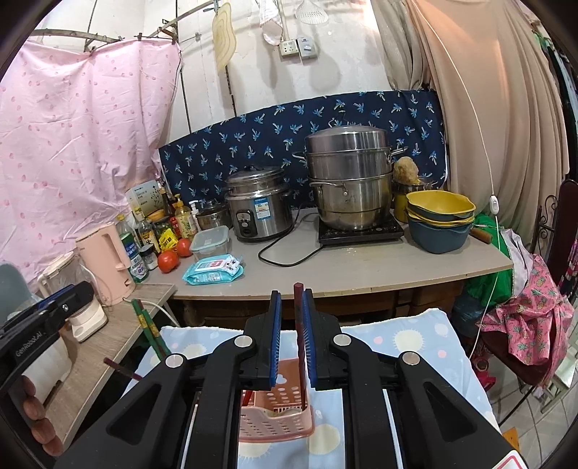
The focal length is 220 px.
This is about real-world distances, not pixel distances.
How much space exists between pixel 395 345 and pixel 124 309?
28.05 inches

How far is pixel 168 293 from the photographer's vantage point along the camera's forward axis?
0.583 metres

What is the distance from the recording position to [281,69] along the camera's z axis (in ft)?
2.842

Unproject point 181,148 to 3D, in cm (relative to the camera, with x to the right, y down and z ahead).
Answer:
(-56.8, -49.5, 100.0)

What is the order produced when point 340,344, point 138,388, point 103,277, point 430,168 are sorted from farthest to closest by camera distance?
point 430,168, point 103,277, point 340,344, point 138,388

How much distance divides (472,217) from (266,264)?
65.8 centimetres

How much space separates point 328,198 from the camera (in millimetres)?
687

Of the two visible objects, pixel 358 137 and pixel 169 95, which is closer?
pixel 358 137

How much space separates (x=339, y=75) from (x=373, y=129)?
0.549m

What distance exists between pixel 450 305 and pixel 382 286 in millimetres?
414

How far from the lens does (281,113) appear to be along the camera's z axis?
87.2cm

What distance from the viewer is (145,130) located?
0.853 m

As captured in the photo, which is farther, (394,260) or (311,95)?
(311,95)

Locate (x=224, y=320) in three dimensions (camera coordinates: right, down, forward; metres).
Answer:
(-0.243, 0.287, 0.764)

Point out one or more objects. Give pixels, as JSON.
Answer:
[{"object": "blue cloth", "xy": [415, 346]}, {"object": "dark red chopstick", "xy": [298, 325]}]

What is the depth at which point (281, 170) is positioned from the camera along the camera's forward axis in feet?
2.706

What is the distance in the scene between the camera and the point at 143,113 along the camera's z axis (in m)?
0.805

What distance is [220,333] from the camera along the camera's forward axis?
0.467 m
